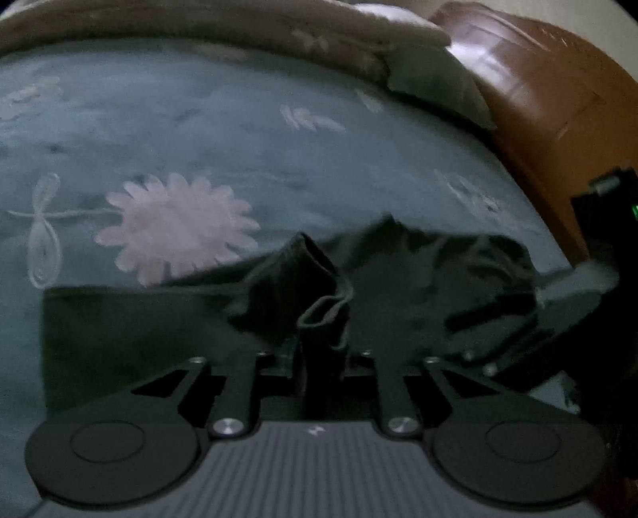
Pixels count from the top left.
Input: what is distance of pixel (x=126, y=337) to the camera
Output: 159 millimetres.
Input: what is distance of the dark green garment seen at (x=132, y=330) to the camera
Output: 163 millimetres.
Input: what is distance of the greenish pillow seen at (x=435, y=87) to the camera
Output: 750 millimetres.
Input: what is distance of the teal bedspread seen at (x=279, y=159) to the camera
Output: 353 millimetres.
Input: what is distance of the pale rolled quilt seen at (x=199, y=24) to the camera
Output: 585 millimetres.
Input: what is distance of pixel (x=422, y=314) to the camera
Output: 272 millimetres.
